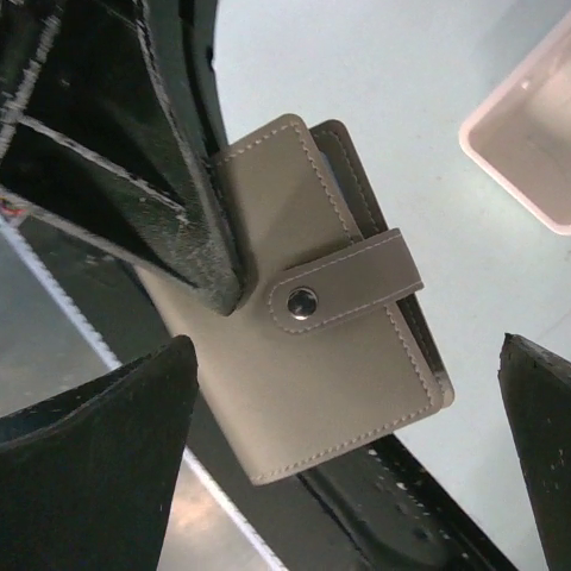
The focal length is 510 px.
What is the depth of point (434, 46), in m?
0.385
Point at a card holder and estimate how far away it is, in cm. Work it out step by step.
Position in the image: (321, 374)
Edges: (218, 156), (369, 441)
Span in pixels = sqrt((369 - 218)^2 + (441 - 156)^2) = 323 px
Real span: about 10.2 cm
Distance = focal length * real span / span in pixels = 510 * 10.2 / 323 = 16.1 cm
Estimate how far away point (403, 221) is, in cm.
39.0
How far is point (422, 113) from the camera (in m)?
0.387
